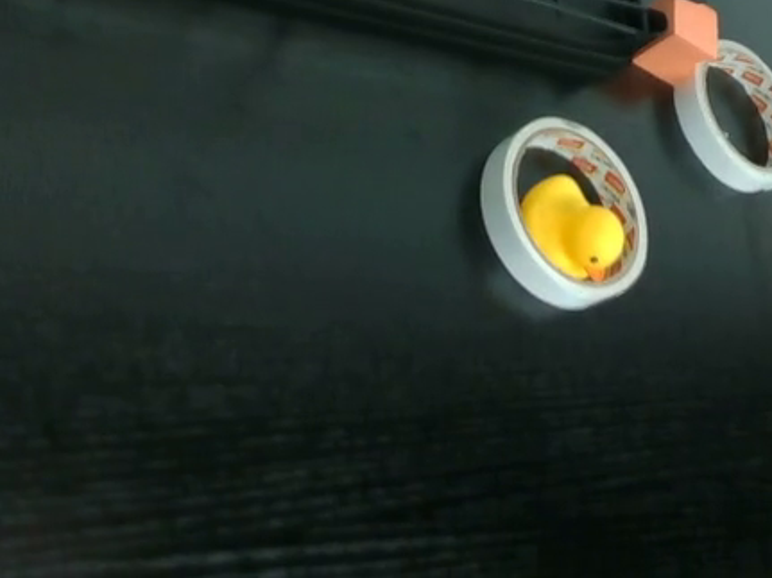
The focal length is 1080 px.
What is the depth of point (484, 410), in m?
0.477
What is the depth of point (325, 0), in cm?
51.3
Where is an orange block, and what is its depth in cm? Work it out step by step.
Position in the image: (681, 34)
Opposite edges: (664, 85), (695, 1)
Span in the image = √((695 − 664)² + (85 − 1)²) = 90 px
Actual span ≈ 5.4 cm
Depth = focal length × actual span ÷ span in the image = 1080 × 5.4 ÷ 90 = 64.8 cm
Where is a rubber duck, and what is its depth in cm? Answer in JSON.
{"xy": [574, 224], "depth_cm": 52.6}
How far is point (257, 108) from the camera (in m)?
0.470
